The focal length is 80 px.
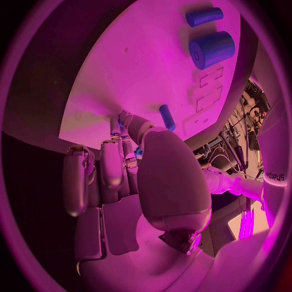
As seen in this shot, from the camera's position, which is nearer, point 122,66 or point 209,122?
point 122,66

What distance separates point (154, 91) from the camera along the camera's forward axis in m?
0.12

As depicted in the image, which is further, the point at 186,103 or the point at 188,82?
the point at 186,103

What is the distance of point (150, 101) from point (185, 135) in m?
0.22

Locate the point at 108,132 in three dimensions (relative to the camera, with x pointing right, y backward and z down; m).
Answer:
(-0.080, -0.176, -0.024)

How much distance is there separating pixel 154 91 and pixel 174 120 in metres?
0.10

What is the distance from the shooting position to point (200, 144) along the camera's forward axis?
545 millimetres

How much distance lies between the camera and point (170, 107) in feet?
0.52

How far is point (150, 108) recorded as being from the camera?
147mm

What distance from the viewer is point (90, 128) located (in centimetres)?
15.0

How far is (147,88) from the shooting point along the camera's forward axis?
115mm

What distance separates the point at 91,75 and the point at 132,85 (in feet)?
0.19

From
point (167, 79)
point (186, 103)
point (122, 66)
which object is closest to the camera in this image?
point (122, 66)

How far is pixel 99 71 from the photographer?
76mm

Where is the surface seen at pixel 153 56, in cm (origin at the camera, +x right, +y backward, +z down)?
(1.2, -7.8, -8.8)

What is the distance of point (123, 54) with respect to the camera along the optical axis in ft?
0.23

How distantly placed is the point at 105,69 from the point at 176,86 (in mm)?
113

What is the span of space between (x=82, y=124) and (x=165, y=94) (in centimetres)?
16.5

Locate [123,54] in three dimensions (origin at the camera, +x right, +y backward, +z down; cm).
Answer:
(-2.3, -7.0, -8.2)

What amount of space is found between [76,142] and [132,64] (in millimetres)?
196

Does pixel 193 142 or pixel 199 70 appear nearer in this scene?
pixel 199 70

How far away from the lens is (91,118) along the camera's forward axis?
134mm

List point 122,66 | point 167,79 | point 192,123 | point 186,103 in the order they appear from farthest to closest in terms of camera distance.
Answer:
point 192,123 > point 186,103 > point 167,79 > point 122,66
